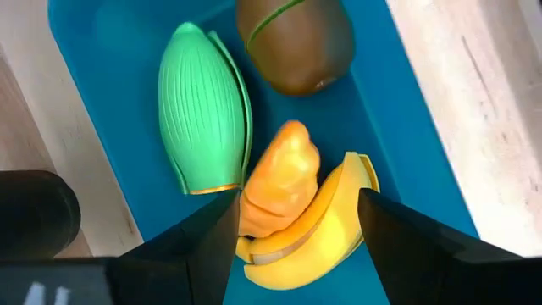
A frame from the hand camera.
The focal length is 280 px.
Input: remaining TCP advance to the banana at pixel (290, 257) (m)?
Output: 0.019 m
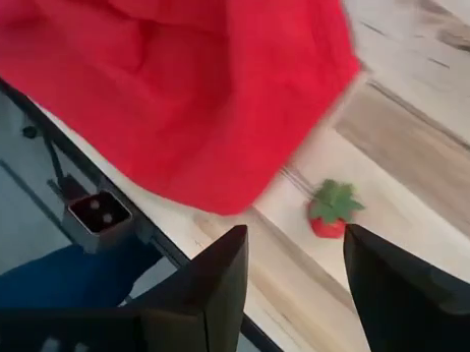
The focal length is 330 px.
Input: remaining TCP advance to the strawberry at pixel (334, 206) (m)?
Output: 0.092 m
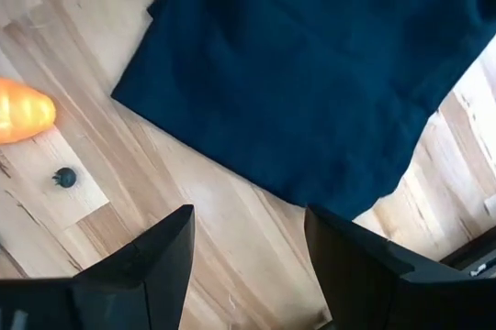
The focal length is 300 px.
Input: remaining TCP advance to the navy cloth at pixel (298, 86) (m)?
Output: 0.136 m
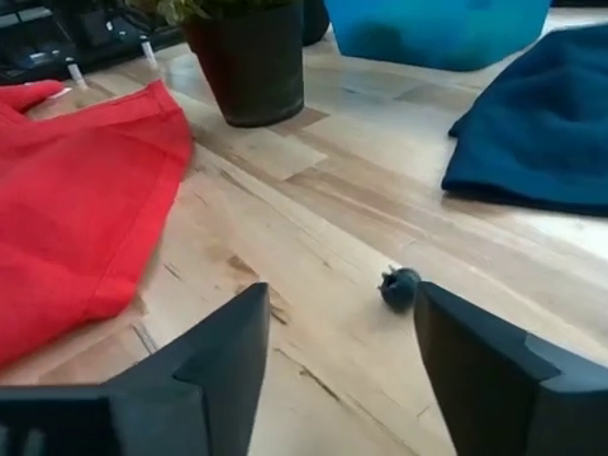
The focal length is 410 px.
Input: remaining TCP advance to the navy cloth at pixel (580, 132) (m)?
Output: 0.118 m
